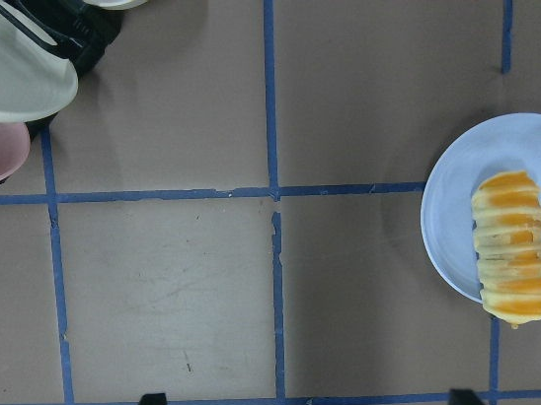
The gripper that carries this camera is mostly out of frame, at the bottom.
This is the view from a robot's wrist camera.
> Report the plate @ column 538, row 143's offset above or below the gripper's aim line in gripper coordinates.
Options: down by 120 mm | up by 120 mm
up by 120 mm
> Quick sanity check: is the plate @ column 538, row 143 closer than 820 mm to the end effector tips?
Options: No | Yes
Yes
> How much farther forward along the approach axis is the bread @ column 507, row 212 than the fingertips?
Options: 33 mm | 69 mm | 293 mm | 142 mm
293 mm
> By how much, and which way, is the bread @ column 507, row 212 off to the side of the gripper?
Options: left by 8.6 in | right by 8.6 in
right by 8.6 in
